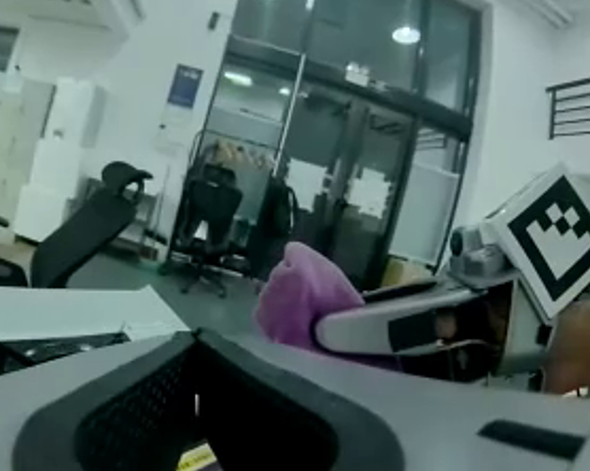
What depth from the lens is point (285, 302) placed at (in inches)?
9.15

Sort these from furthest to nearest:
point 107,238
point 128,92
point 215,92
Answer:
1. point 215,92
2. point 128,92
3. point 107,238

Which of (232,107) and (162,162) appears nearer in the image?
(162,162)

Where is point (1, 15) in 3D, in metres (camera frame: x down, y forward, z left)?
(-2.595, 2.152, 3.353)

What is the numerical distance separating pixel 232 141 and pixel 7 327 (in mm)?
3113

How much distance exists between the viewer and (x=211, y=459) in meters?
0.29

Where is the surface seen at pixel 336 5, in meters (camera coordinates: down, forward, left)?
(-2.860, 3.581, -0.702)

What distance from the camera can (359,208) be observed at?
4.08m

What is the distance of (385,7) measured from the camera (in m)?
3.80

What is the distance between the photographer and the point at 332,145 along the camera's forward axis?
383.3 centimetres

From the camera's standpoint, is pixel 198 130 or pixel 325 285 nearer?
pixel 325 285

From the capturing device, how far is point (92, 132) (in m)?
2.63

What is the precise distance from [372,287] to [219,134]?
2.67 metres

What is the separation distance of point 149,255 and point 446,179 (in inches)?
154.93

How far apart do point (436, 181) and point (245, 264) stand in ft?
9.09

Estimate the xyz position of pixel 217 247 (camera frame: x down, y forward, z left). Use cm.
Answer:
(11.2, 275.1, 65.6)

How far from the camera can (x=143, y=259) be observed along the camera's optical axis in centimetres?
301.1

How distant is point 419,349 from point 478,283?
0.175 feet

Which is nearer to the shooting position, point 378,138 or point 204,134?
point 204,134

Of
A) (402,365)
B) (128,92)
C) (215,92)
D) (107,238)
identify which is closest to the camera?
(402,365)

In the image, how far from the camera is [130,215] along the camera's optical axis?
1059mm

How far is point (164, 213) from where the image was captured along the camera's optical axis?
121.94 inches

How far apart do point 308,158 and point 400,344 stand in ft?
12.09
